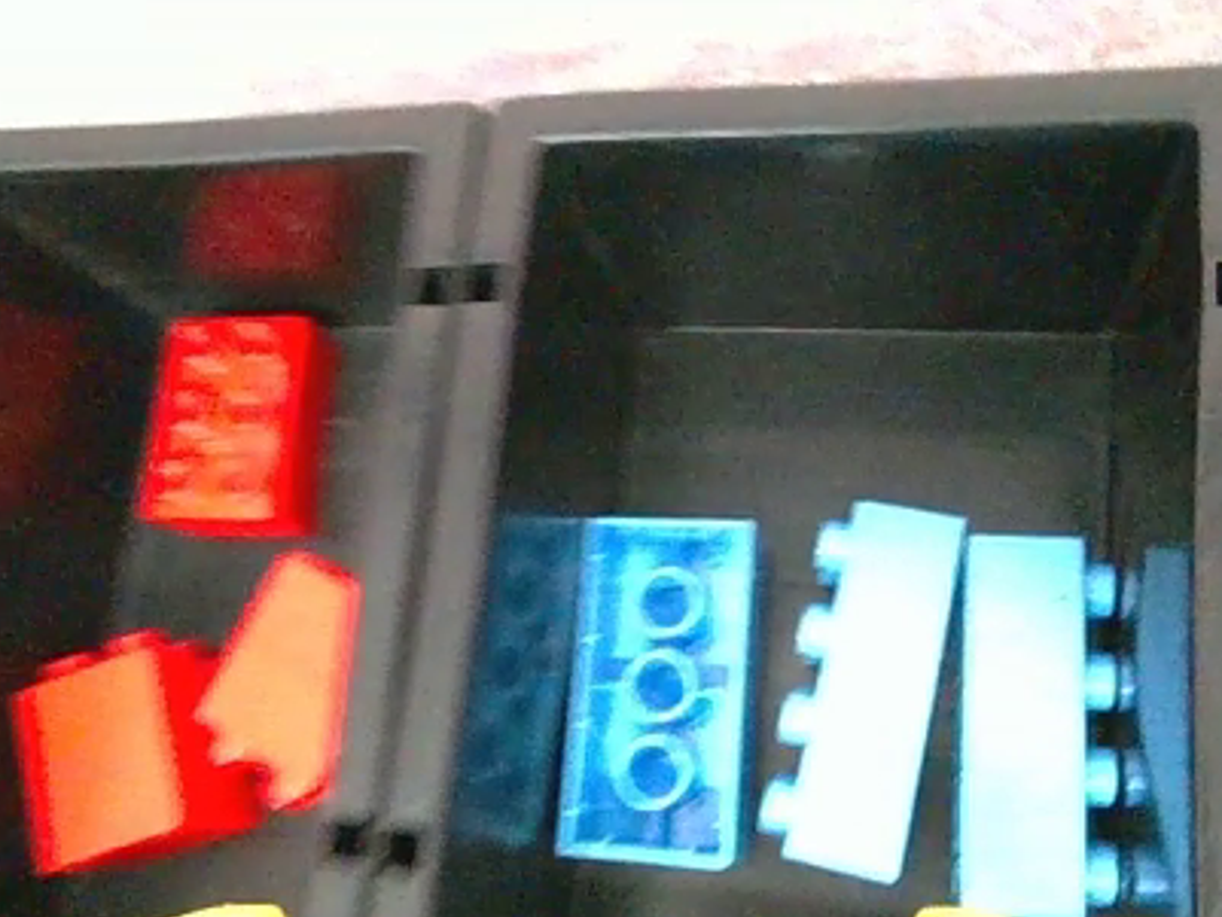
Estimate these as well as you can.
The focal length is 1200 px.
Q1. The red lego at (x=242, y=379) width? Tell me briefly.
A1. The red lego at (x=242, y=379): about 4 centimeters.

Q2. Find the depth of the orange lego at (x=275, y=699). Tell me briefly.
A2. 23 centimeters, roughly.

